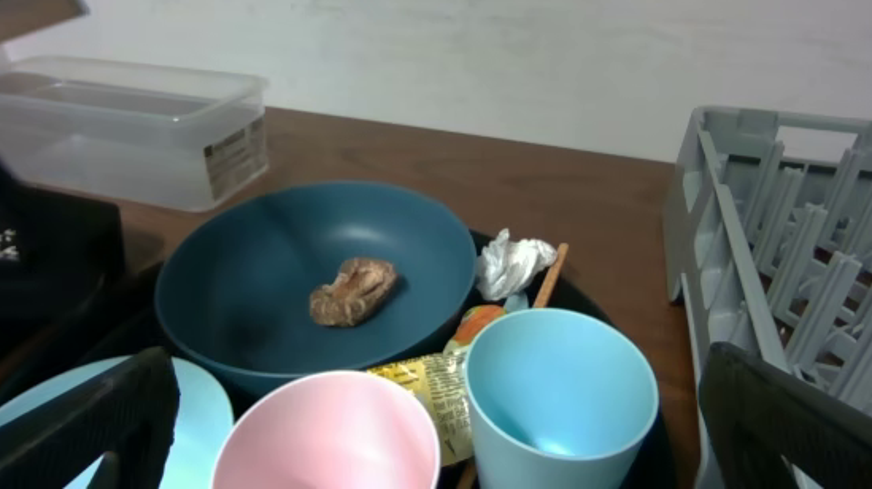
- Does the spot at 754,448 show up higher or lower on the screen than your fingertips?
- Lower.
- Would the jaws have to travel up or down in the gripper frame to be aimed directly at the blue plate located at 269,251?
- Down.
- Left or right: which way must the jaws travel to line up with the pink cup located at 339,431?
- Left.
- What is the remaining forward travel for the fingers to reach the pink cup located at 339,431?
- 8.2 centimeters.
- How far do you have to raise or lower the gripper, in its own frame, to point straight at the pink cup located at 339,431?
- Down: 10.4 centimeters.
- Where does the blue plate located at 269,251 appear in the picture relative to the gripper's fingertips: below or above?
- Above.
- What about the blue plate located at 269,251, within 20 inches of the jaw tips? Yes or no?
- Yes.
